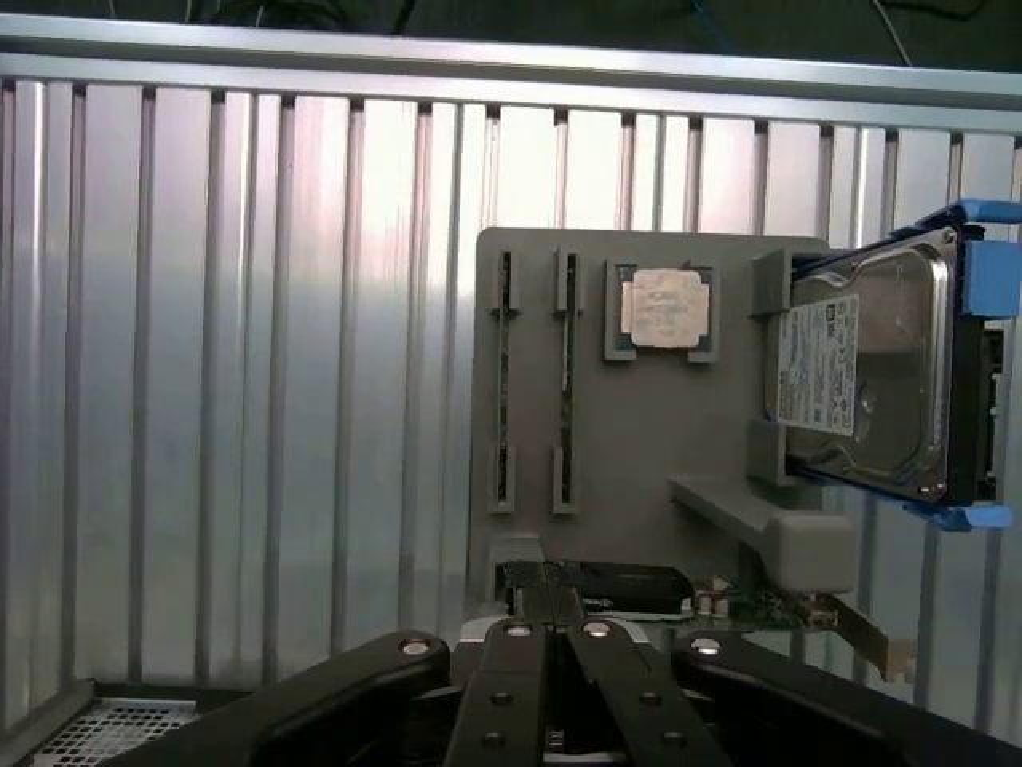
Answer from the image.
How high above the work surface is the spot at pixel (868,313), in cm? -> 11.2 centimeters
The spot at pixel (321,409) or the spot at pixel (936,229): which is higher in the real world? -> The spot at pixel (936,229)
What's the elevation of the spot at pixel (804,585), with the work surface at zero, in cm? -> 14.5 centimeters
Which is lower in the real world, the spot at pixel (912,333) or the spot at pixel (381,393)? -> The spot at pixel (381,393)
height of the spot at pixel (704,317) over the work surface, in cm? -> 2.2 centimeters
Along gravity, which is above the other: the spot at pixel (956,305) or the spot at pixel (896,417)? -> The spot at pixel (956,305)
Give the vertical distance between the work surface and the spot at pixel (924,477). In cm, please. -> 14.4 centimeters
